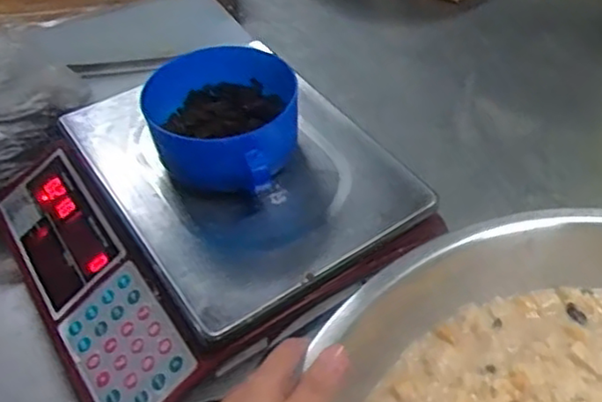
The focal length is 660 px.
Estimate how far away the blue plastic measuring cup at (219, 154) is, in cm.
56.2
